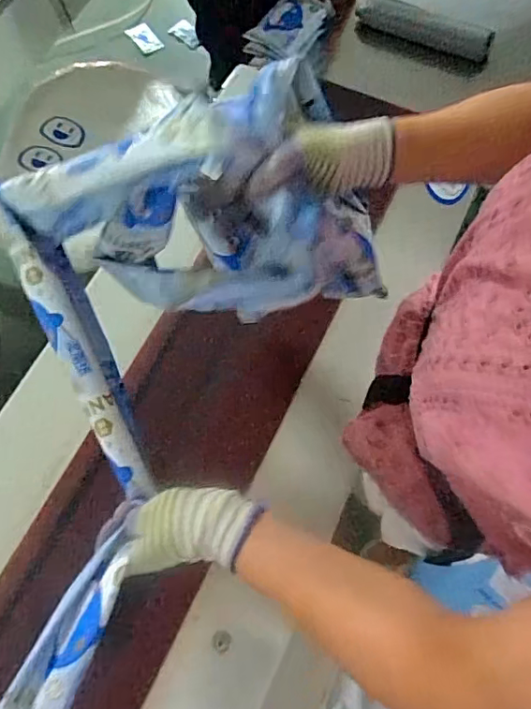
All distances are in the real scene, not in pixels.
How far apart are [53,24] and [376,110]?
0.670 metres

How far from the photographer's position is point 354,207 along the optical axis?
1.808 feet

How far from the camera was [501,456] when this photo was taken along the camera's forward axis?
0.258 m

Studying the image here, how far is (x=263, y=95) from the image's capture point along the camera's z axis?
1.278 ft

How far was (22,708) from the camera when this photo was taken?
1.511 ft

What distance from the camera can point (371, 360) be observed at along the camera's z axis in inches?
25.29

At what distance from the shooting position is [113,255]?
1.629ft

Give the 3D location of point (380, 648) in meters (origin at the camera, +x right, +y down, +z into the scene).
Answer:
(0.077, 0.190, 0.362)

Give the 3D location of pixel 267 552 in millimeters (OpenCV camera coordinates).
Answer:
(4, 148, 421)

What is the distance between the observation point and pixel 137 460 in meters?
0.492

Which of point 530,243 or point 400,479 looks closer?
point 530,243

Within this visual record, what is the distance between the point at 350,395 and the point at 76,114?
0.871 m

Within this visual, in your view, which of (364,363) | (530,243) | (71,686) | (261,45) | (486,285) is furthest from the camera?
(261,45)

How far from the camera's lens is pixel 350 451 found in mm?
528

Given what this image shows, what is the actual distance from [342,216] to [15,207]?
12.48 inches

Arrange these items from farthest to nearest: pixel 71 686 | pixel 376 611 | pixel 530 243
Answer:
pixel 71 686 > pixel 376 611 > pixel 530 243

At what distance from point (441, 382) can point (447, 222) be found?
355 millimetres

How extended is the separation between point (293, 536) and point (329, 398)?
0.227 metres

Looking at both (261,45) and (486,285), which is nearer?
(486,285)

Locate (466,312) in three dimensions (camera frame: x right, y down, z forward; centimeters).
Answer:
(12.6, -2.7, 31.3)

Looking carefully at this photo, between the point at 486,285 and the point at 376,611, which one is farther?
the point at 376,611

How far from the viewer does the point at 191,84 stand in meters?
1.858

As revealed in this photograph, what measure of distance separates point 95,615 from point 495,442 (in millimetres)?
359
